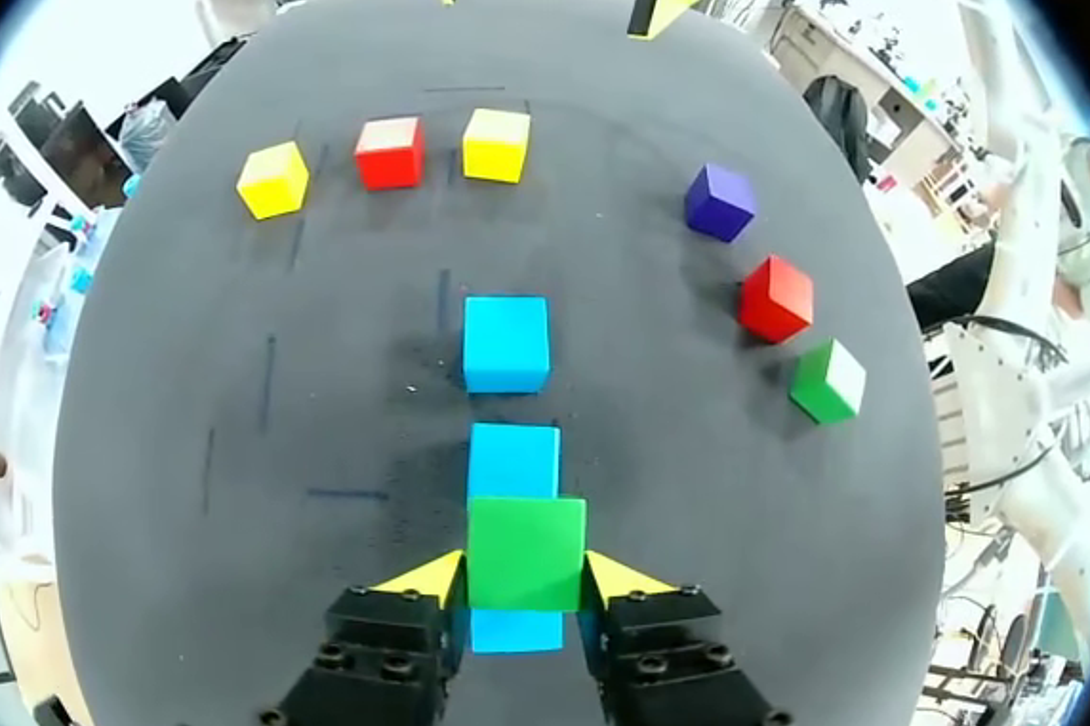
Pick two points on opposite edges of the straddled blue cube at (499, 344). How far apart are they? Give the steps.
Real span ≈ 3.0 cm
Opposite edges: (464, 344), (547, 344)
Span in the image = 547 - 464 = 83 px
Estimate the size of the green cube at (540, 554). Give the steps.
Real span ≈ 2.8 cm
Opposite edges: (467, 554), (584, 554)
Span in the image = 584 - 467 = 117 px
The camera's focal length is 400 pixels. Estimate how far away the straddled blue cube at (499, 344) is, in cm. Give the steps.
Distance = focal length * real span / span in the image = 400 * 3.0 / 83 = 14.5 cm
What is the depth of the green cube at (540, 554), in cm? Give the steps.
Distance = focal length * real span / span in the image = 400 * 2.8 / 117 = 9.6 cm
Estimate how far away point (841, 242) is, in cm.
22.1
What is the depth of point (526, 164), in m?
0.20
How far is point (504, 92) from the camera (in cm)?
22.1
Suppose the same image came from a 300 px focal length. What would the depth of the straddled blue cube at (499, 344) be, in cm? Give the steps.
Distance = focal length * real span / span in the image = 300 * 3.0 / 83 = 10.8 cm
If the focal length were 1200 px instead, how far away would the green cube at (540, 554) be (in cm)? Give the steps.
Distance = focal length * real span / span in the image = 1200 * 2.8 / 117 = 28.7 cm
